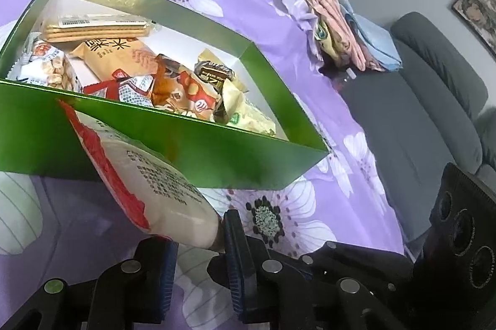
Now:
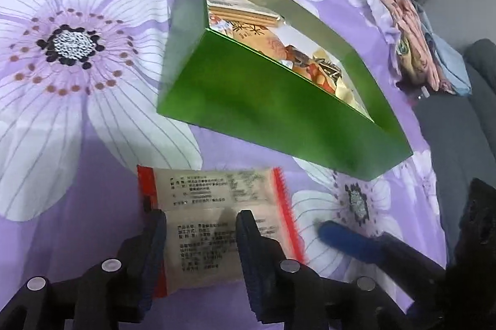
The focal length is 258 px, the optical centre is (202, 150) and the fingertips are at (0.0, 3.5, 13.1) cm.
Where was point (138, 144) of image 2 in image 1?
out of view
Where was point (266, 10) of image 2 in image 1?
[137, 18]
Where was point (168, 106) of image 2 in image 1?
[2, 160]
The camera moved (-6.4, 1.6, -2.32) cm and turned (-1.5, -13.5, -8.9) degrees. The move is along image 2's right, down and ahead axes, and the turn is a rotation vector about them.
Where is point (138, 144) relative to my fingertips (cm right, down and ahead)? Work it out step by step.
Match in image 1: out of view, so can't triangulate
Estimated depth ~ 14.9 cm
Right of the camera = (x - centre x) * depth / focal length = (138 - 202) * 14.9 / 258 = -3.7 cm
Down from the camera = (y - centre y) * depth / focal length = (144 - 150) * 14.9 / 258 = -0.3 cm
From the fingertips = (right, down, depth) - fingertips = (-3.7, -0.3, 14.9) - (0.0, 3.5, 13.1) = (-3.7, -3.8, 1.8) cm
Is that point where the fingertips would close? no
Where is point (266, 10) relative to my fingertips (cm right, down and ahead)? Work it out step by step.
Match in image 1: (137, 18)
Lens distortion: too large to triangulate
Estimated depth ~ 25.7 cm
Right of the camera ~ 7.4 cm
Down from the camera ~ -16.1 cm
From the fingertips = (right, down, depth) - fingertips = (7.4, -16.1, 25.7) - (0.0, 3.5, 13.1) = (7.4, -19.6, 12.6) cm
Is that point where the fingertips would close? no
